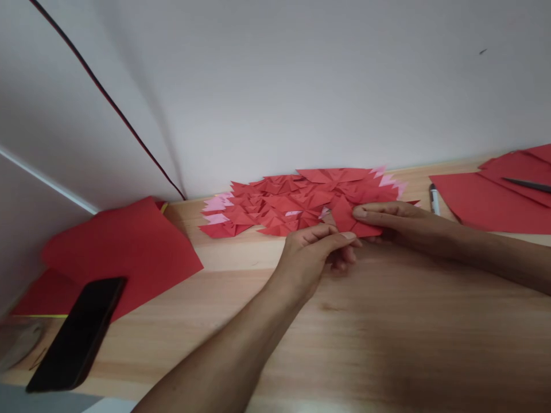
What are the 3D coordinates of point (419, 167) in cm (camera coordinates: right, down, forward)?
(26.4, -9.6, 34.7)

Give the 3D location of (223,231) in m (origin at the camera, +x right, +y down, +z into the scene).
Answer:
(-0.096, 0.063, 0.335)

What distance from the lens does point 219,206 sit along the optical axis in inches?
15.04

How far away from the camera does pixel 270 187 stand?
0.353 metres

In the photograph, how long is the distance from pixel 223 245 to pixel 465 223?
0.359m

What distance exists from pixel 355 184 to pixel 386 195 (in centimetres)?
5.3

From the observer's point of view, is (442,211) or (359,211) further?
(442,211)

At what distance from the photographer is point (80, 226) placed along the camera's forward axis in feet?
1.308

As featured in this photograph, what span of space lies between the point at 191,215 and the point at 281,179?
9.14 inches

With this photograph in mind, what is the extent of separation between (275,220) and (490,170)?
1.217ft

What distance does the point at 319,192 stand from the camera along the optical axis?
328 mm

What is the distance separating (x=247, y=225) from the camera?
33.1cm

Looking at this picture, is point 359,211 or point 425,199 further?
point 425,199

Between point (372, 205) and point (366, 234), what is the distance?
51 millimetres

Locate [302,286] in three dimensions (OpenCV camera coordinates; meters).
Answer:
(0.026, 0.105, 0.180)

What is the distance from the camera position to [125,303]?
0.929ft

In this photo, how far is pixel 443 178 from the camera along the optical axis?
1.057 ft

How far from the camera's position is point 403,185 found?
0.310m

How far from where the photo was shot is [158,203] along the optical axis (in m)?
0.444

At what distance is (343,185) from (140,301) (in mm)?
420
